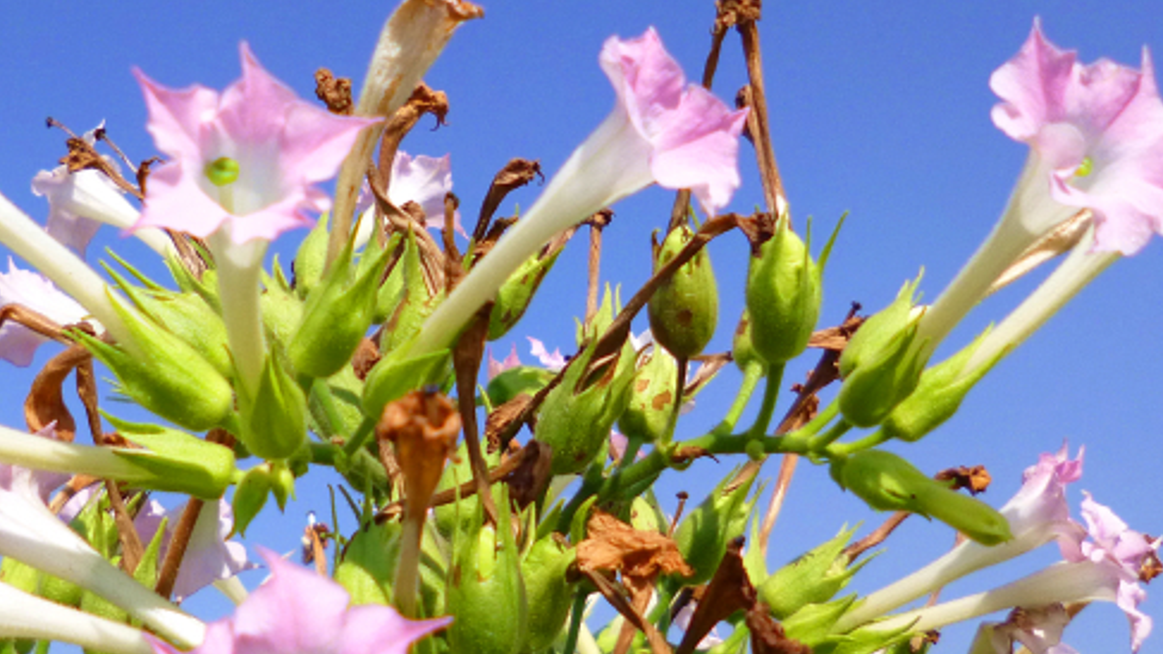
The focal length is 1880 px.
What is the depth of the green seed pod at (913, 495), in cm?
22.8
